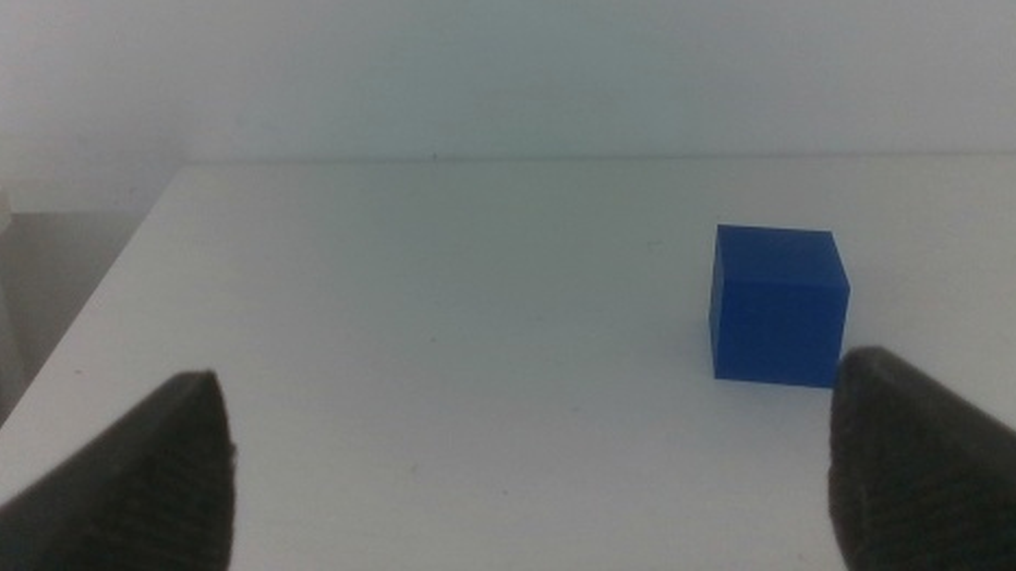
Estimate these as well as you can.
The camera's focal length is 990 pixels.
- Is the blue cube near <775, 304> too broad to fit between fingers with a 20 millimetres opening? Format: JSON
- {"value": true}
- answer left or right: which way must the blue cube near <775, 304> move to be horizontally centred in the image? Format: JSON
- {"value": "left"}
